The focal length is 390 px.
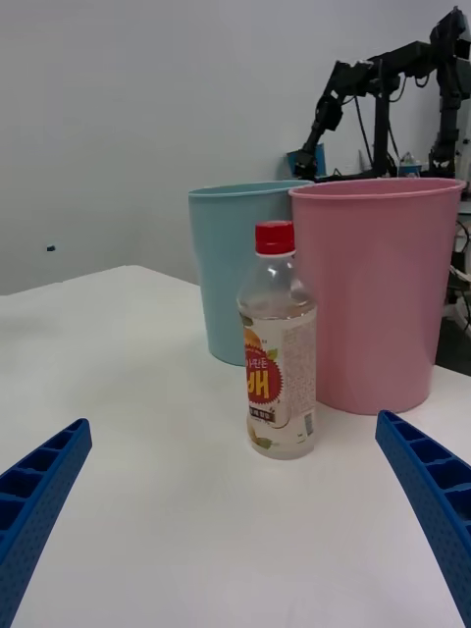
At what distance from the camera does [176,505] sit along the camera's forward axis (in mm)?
309

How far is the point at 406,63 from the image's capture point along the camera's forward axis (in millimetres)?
769

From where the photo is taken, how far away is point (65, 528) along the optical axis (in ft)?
0.973

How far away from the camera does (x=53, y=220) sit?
141.2 cm

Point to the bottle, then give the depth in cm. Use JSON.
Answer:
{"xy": [276, 343], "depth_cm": 30.6}

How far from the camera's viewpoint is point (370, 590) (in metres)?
0.238

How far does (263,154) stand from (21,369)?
5.665 ft

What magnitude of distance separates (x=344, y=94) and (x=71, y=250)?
42.86 inches

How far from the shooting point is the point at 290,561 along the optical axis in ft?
0.850

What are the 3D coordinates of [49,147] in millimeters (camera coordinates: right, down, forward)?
(-641, -597, 1343)

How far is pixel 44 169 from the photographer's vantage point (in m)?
1.351

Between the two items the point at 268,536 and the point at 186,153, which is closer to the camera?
the point at 268,536

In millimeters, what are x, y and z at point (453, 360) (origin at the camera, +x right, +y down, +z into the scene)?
(1175, 231, 2020)

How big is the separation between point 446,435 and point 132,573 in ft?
0.968

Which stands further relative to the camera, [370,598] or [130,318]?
[130,318]

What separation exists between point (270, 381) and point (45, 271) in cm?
135.4

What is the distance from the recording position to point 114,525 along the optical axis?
296 mm

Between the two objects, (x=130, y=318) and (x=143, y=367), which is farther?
(x=130, y=318)
